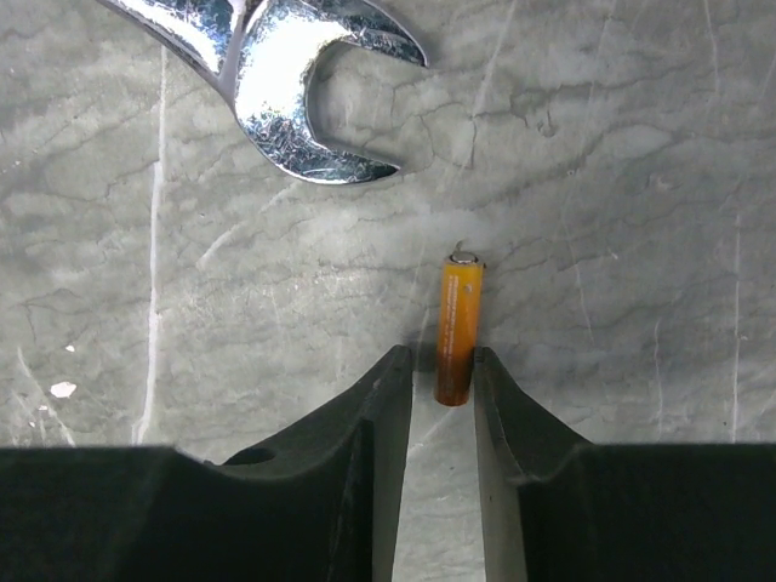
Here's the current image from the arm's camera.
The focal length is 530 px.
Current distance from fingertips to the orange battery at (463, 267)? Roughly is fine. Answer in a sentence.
The orange battery at (463, 267) is located 3 cm from the end effector's fingertips.
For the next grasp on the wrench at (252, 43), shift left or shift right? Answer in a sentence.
For alignment with the wrench at (252, 43), the direction of travel is left.
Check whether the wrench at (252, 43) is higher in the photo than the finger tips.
Yes.
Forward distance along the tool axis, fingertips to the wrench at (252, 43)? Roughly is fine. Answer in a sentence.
For the fingertips to be even with the wrench at (252, 43), the arm must advance 3 cm.
